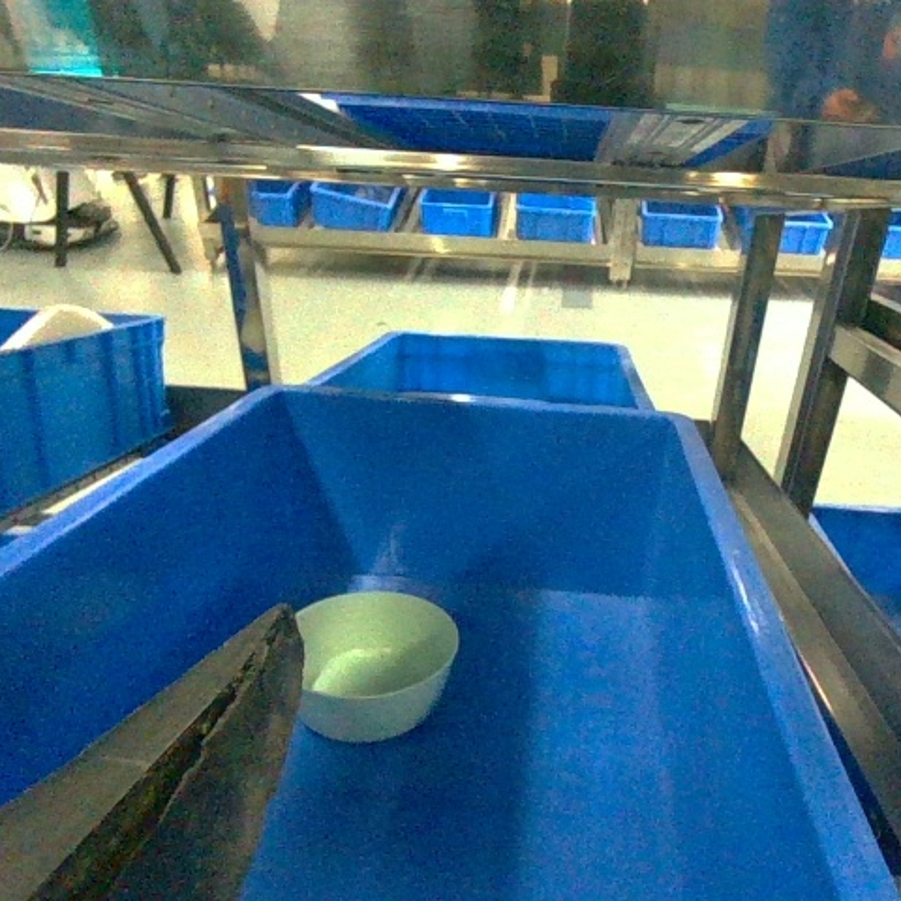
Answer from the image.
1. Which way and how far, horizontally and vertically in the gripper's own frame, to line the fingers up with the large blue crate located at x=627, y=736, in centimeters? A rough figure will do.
Right by 4 cm, down by 33 cm
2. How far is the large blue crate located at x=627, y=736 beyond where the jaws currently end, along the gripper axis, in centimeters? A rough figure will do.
26 cm
